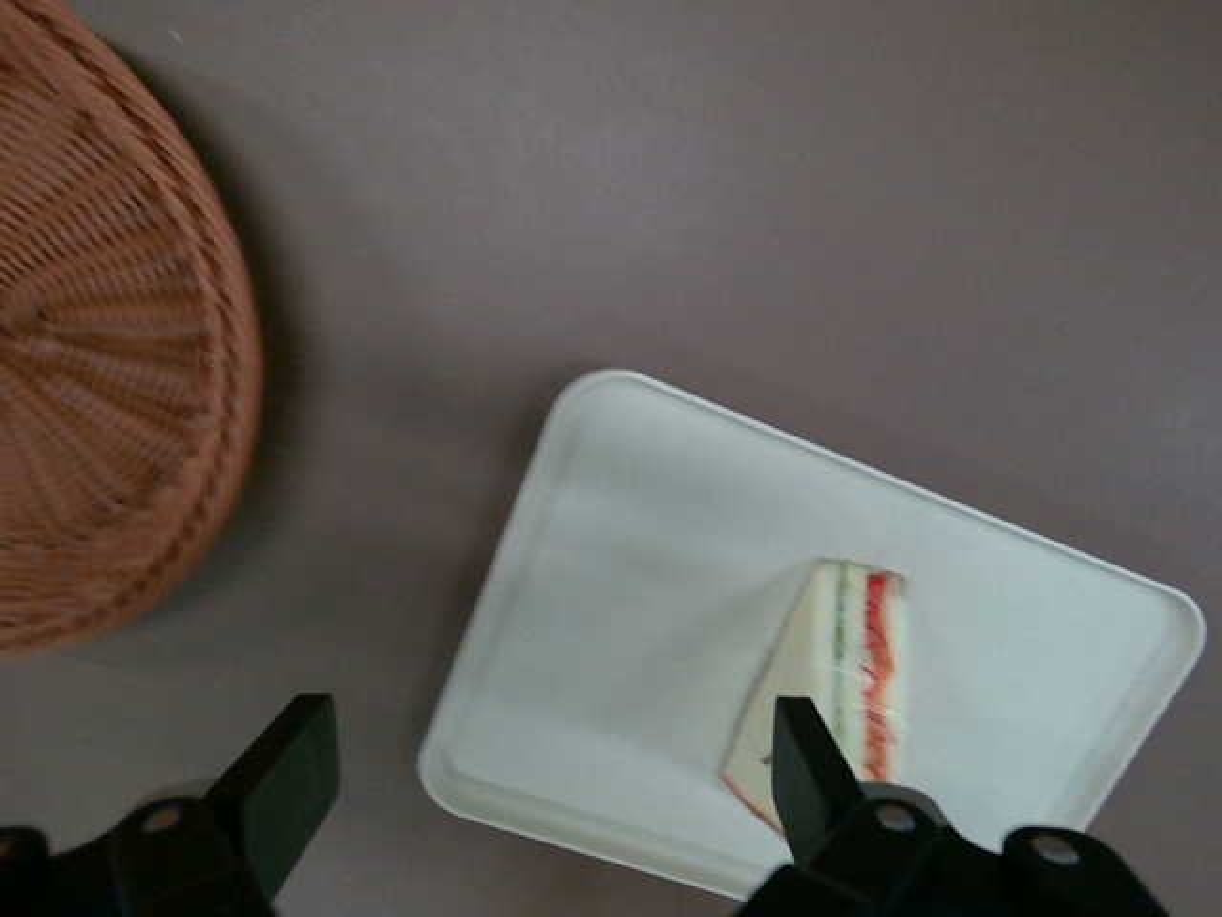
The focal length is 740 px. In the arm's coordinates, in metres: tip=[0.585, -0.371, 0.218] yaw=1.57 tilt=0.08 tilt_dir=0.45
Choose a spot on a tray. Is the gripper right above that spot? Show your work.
Tray: pixel (669, 526)
Where the gripper would land: (574, 471)
Offset right in the image ≈ 0.048 m
Offset up in the image ≈ -0.030 m
Image right, in the arm's axes = (cos(yaw), sin(yaw)) = (cos(1.57), sin(1.57)) = (0.001, 1.000)
Image up, in the arm's axes = (-sin(yaw), cos(yaw)) = (-1.000, 0.001)
Move = offset right × image right + offset up × image up = 0.048 × (0.001, 1.000) + (-0.030) × (-1.000, 0.001) = (0.030, 0.048) m
Target = tip + move = (0.585, -0.371) + (0.030, 0.048) = (0.615, -0.323) m
Distance to move = √(0.030² + 0.048²) = 0.057 m
Lined up (within 0.02 m)? 0.057 ≥ 0.02, so no
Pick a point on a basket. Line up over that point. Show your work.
Basket: pixel (128, 329)
Where the gripper would land: (574, 471)
Offset right in the image ≈ -0.200 m
Offset up in the image ≈ 0.074 m
Image right, in the arm's axes = (cos(yaw), sin(yaw)) = (cos(1.57), sin(1.57)) = (0.001, 1.000)
Image up, in the arm's axes = (-sin(yaw), cos(yaw)) = (-1.000, 0.001)
Move = offset right × image right + offset up × image up = -0.200 × (0.001, 1.000) + 0.074 × (-1.000, 0.001) = (-0.074, -0.200) m
Target = tip + move = (0.585, -0.371) + (-0.074, -0.200) = (0.511, -0.571) m
Distance to move = √((-0.074)² + (-0.200)²) = 0.213 m
Lined up already (within 0.02 m)? 0.213 ≥ 0.02, so no
